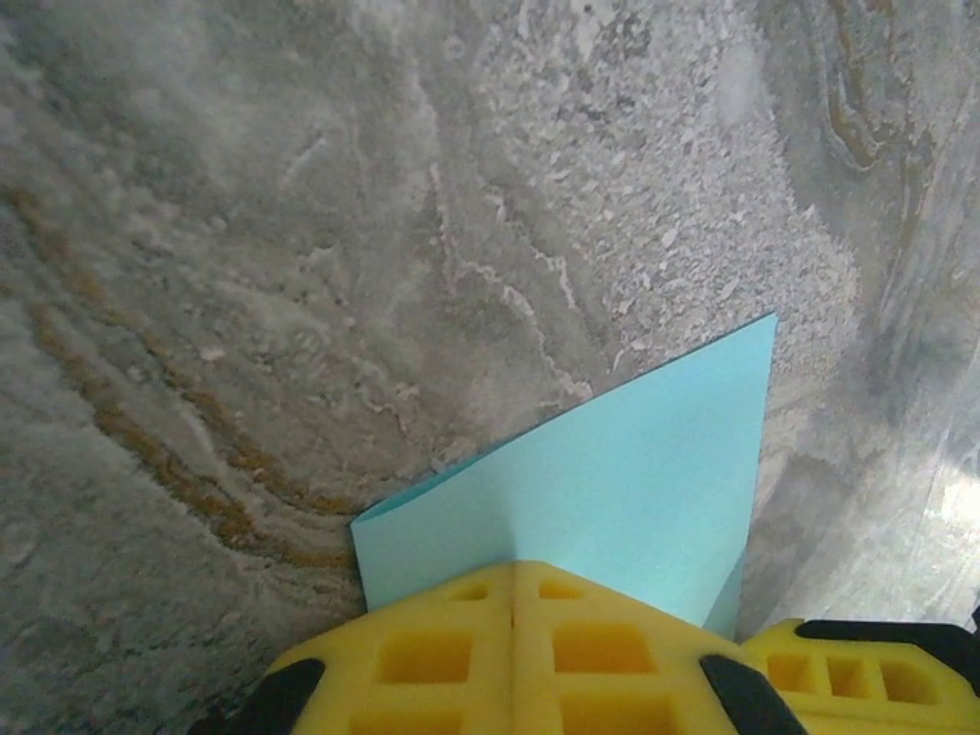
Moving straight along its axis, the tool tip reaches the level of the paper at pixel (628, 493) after 0.8 inches.
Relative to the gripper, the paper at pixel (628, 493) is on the right.
